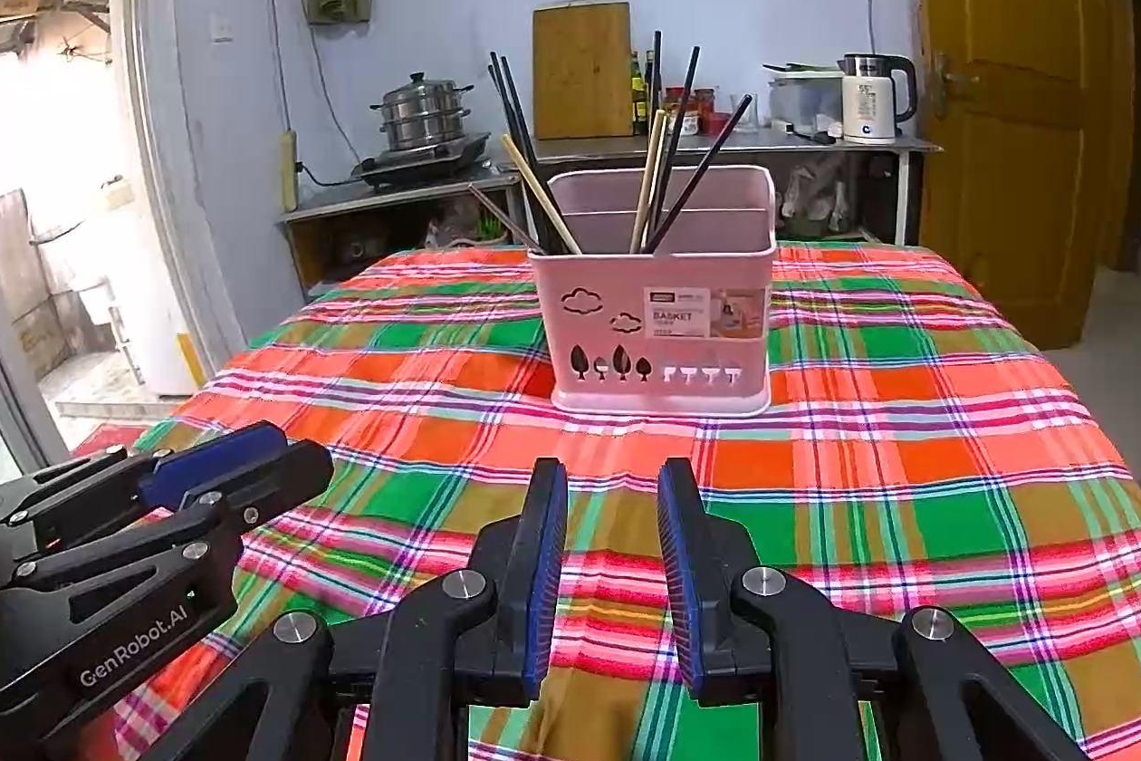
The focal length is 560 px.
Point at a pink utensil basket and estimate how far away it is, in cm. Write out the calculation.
Location: (668, 331)
Endpoints: (537, 290), (770, 290)
Size in pixels = 770 - 537 = 233 px
Physical size ≈ 13.9 cm
Depth = focal length · physical size / size in pixels = 560 · 13.9 / 233 = 33.4 cm
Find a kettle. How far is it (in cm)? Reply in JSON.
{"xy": [870, 102], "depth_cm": 121.0}
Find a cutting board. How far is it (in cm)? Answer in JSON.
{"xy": [578, 44], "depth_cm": 157.2}
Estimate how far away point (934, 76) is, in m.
1.233
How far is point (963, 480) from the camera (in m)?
0.252
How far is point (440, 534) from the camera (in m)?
0.276
